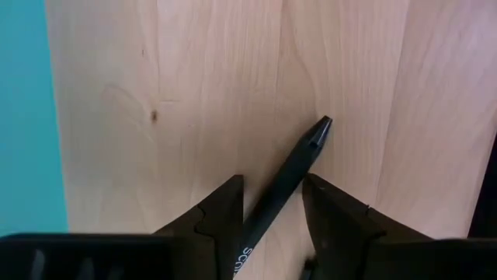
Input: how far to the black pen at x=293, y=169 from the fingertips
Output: 1.9 cm
